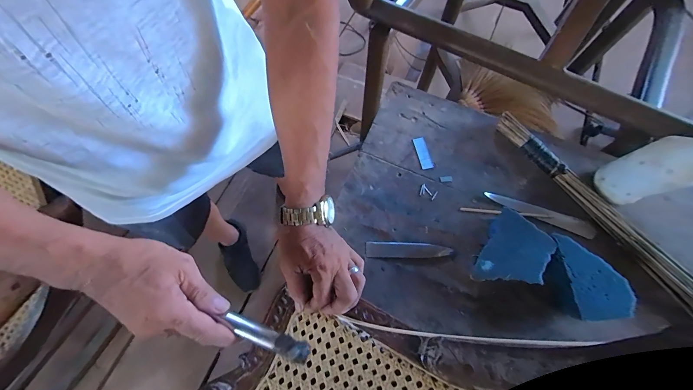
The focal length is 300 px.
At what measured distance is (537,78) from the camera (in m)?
0.536

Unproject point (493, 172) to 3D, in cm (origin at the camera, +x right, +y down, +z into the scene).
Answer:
(25.7, -4.0, 51.6)

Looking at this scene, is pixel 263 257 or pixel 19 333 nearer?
pixel 19 333

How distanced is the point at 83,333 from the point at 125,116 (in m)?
1.138

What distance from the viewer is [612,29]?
35.31 inches

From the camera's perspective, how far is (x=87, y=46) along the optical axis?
0.207 m

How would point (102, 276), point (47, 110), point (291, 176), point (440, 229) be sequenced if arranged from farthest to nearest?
point (440, 229)
point (291, 176)
point (102, 276)
point (47, 110)

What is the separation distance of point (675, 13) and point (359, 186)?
0.770 metres

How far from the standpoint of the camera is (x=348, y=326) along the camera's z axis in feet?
1.311

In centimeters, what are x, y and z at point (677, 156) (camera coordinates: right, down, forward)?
(42.3, -5.0, 37.8)

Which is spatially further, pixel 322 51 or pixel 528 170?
pixel 528 170

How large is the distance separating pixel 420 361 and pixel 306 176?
0.277 meters

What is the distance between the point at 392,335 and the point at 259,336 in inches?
6.98

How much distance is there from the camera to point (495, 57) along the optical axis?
1.767 feet

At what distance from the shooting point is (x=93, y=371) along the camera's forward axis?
3.215ft

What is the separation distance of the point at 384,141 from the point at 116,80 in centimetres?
38.5

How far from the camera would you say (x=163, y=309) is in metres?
0.267

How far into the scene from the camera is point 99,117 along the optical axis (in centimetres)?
25.2

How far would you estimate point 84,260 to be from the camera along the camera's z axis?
0.832ft

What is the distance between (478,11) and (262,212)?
149.4cm

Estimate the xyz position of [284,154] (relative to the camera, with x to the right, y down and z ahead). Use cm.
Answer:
(-7.8, -5.1, 36.9)

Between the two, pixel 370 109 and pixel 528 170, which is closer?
pixel 528 170

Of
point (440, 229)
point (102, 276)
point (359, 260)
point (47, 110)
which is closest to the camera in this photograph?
point (47, 110)
